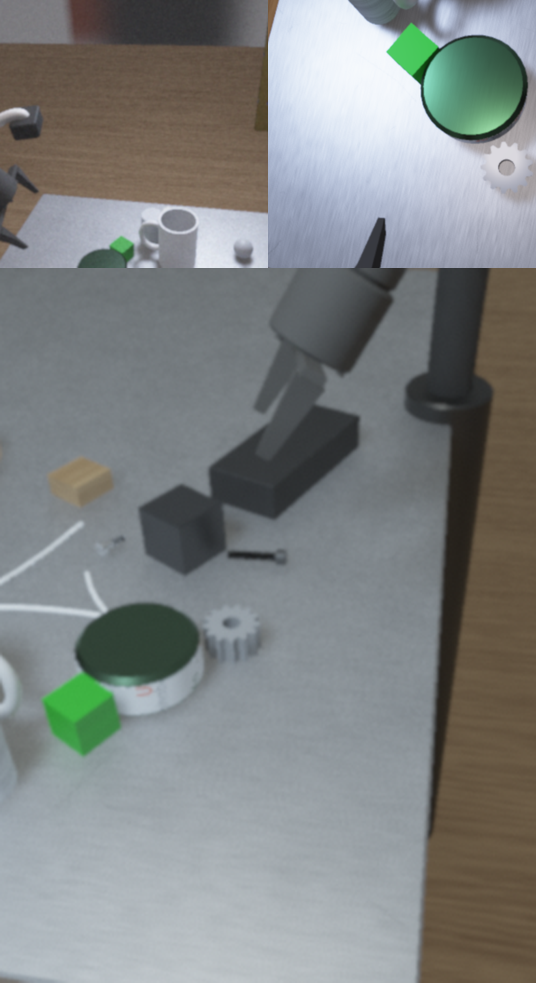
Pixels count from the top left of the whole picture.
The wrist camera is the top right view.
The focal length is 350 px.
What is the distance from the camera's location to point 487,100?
26.6cm

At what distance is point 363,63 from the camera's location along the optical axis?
0.341 metres

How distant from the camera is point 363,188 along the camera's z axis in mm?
326

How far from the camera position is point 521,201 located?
0.282 metres

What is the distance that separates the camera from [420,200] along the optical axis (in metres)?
0.308

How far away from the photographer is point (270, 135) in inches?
14.28

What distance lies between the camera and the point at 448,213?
11.78 inches

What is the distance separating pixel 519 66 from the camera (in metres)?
0.262

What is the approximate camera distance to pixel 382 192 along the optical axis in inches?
12.58
